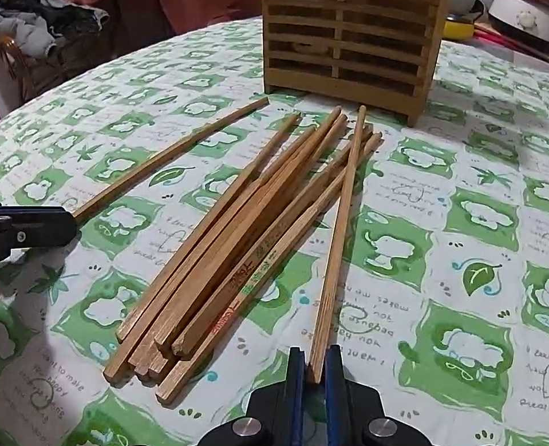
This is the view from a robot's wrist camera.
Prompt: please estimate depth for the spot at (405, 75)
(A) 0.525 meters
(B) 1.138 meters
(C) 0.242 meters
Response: C

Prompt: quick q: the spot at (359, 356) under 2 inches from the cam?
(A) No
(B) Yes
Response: A

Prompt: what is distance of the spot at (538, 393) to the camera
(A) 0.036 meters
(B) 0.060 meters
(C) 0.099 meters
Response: C

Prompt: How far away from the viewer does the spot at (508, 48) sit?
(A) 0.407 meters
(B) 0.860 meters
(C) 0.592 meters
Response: C

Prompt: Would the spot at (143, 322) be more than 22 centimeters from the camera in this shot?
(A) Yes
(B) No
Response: B

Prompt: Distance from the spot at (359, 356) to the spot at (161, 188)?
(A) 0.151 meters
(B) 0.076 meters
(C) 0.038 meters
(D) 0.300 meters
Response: A

